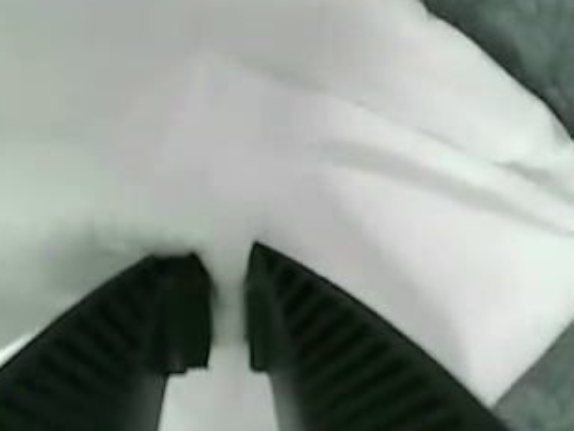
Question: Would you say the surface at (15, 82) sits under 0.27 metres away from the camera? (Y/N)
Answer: Y

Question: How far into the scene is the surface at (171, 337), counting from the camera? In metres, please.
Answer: 0.12 metres

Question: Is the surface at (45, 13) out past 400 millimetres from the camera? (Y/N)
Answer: N

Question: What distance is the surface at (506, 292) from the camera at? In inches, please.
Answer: 6 inches

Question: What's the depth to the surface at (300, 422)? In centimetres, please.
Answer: 10 centimetres

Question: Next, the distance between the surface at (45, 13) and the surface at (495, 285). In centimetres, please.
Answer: 9 centimetres

